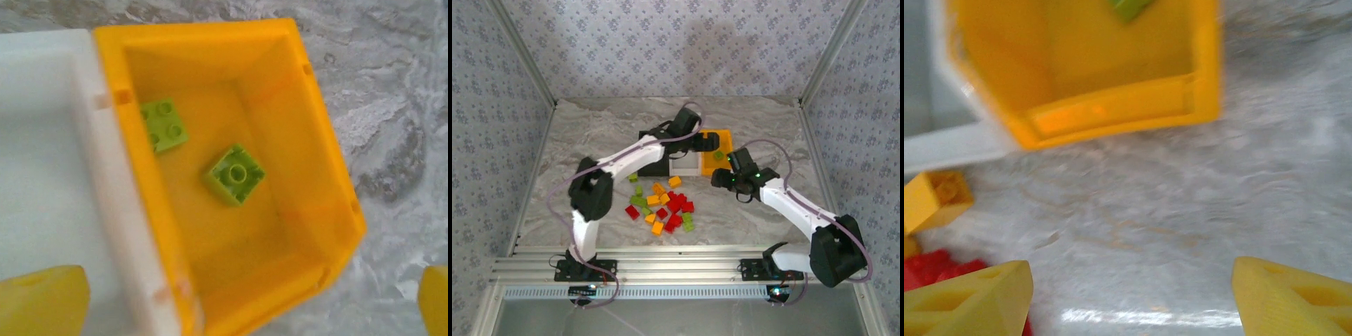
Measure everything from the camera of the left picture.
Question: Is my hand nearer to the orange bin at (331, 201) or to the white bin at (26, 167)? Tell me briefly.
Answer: Looks like the orange bin.

